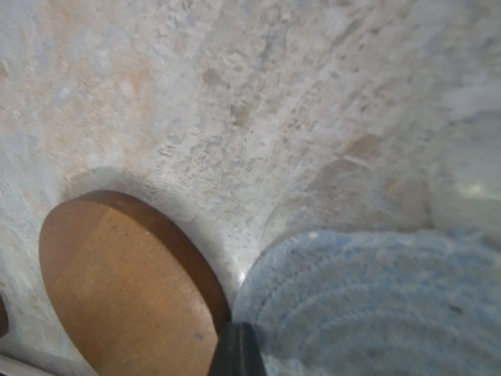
<question>Distance, please: fingertips to the blue-grey woven round coaster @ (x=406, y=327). A rough figure will do. Tell me briefly.</question>
<answer>That's about 54 millimetres.</answer>
